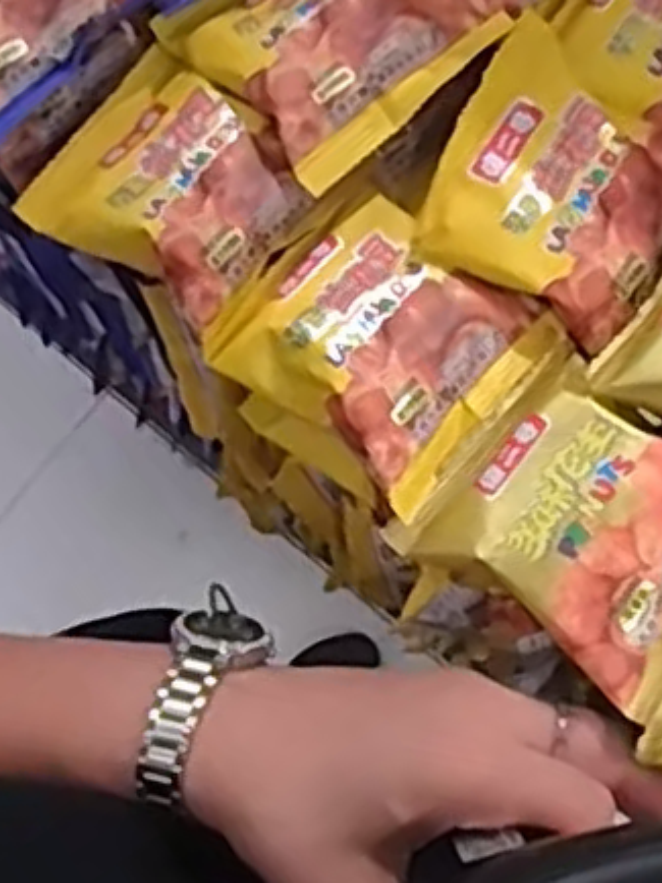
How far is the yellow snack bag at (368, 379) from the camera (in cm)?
38.1
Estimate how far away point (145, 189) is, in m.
0.387
